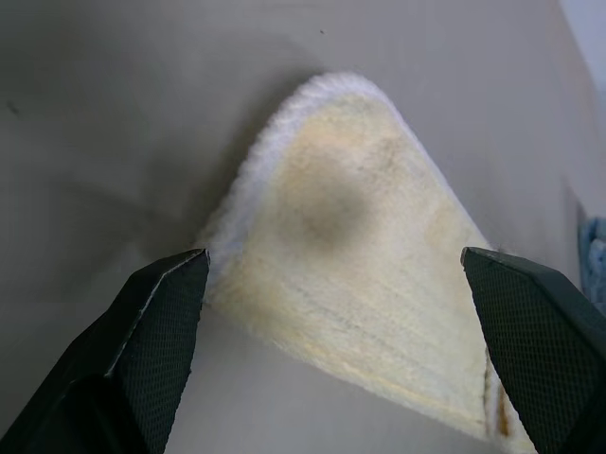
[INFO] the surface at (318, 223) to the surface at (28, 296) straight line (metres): 0.092
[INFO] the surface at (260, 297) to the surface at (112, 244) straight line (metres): 0.048
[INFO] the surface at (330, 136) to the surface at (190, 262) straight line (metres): 0.085
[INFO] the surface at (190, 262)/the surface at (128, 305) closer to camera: surface at (128, 305)
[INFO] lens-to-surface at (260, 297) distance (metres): 0.122
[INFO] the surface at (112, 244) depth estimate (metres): 0.097
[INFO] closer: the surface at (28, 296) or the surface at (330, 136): surface at (28, 296)
